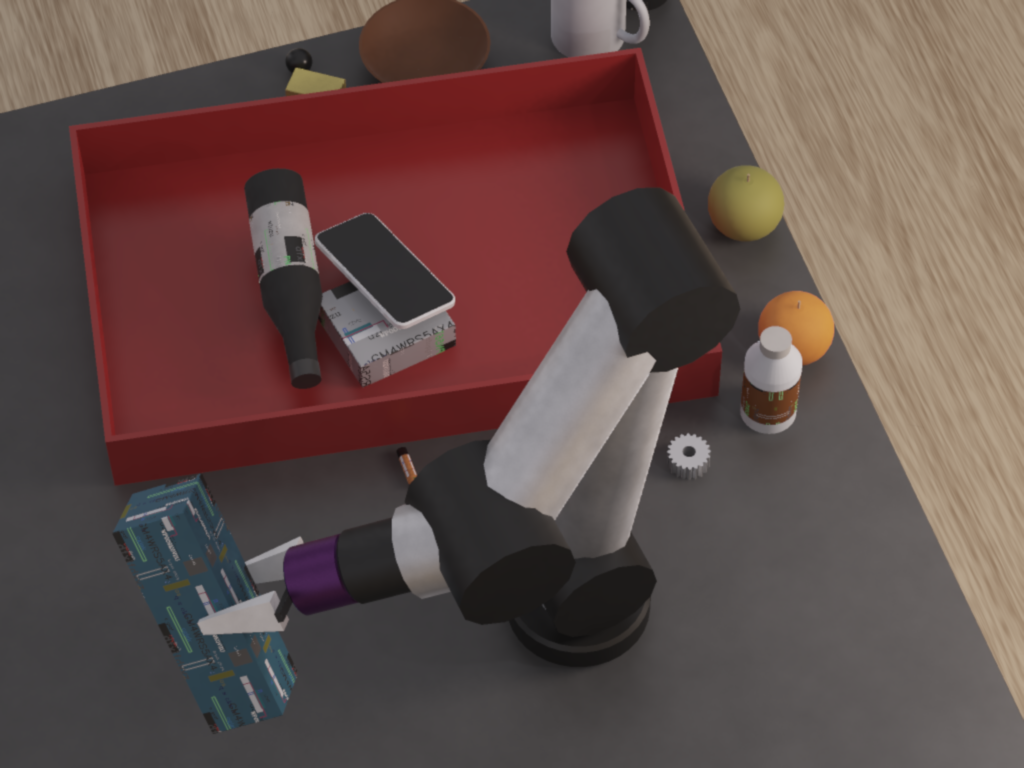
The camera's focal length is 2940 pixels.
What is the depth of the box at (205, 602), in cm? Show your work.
Real size ≈ 21.9 cm
Edges: (150, 489), (262, 720)
Size in pixels = sqrt((262 - 150)^2 + (720 - 489)^2) = 257 px
Depth = focal length * real size / size in pixels = 2940 * 21.9 / 257 = 250.5 cm
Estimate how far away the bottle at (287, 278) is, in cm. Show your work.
Real size ≈ 5.9 cm
Edges: (259, 283), (318, 273)
Size in pixels = sqrt((318 - 259)^2 + (283 - 273)^2) = 60 px
Depth = focal length * real size / size in pixels = 2940 * 5.9 / 60 = 289.1 cm
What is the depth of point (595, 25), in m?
3.123
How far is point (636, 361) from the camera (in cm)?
237.2
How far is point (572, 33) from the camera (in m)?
3.138
